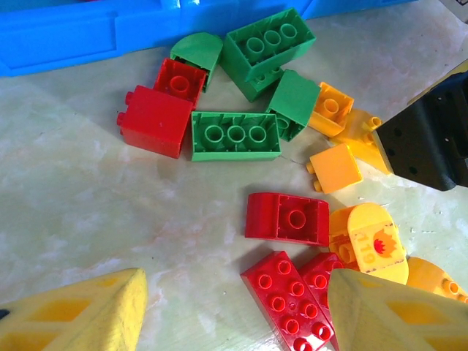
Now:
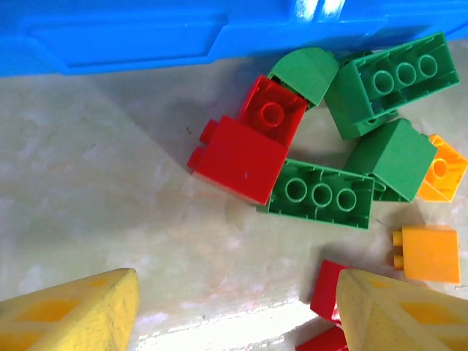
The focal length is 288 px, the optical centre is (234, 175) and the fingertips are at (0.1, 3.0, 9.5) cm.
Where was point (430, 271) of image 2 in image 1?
[339, 181]
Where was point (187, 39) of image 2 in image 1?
[94, 35]
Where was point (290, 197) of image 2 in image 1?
[210, 139]
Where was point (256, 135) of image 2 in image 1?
[165, 95]
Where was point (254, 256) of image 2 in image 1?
[189, 202]
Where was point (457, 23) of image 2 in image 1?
[304, 1]
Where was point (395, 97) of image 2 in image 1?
[271, 55]
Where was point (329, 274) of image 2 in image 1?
[257, 203]
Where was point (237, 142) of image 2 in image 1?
[150, 102]
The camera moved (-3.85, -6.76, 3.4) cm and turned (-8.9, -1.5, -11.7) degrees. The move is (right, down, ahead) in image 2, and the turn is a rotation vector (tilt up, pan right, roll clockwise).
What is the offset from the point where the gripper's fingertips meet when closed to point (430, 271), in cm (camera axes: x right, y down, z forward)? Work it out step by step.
Match in image 1: (339, 181)
Lens distortion: small
With the camera's turn undone = (339, 181) rotated by (8.9, 1.5, 11.7) degrees = (349, 159)
Disparity in y = 159 - 271 = -112 px
Pixels from centre = 159 - 175 = -16 px
Depth = (focal length * move down - pixels from centre * move ahead) / disparity = (288 * (-6.76) - (-16) * 3.4) / (-112) = (-1946.88 - (-54.4)) / (-112) = -1892.48 / (-112) = 16.9 cm
Right of the camera ≈ 11.6 cm
Down from the camera ≈ 5.8 cm
Offset = (right, down, depth) - fingertips = (11.6, 5.8, 16.9) - (0.1, 3.0, 9.5) = (11.5, 2.8, 7.4) cm
Between the fingers? no
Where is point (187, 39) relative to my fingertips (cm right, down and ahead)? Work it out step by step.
Match in image 1: (94, 35)
Lens distortion: small
With the camera's turn undone = (94, 35) rotated by (8.9, 1.5, 11.7) degrees = (128, -51)
Disparity in y = -51 - 39 = -90 px
Pixels from centre = -51 - 175 = -226 px
Depth = (focal length * move down - pixels from centre * move ahead) / disparity = (288 * (-6.76) - (-226) * 3.4) / (-90) = (-1946.88 - (-768.4)) / (-90) = -1178.48 / (-90) = 13.1 cm
Right of the camera = (x - centre x) * depth / focal length = (187 - 234) * 13.1 / 288 = -2.1 cm
Down from the camera = (y - centre y) * depth / focal length = (39 - 175) * 13.1 / 288 = -6.2 cm
Offset = (right, down, depth) - fingertips = (-2.1, -6.2, 13.1) - (0.1, 3.0, 9.5) = (-2.2, -9.2, 3.6) cm
Between the fingers? no
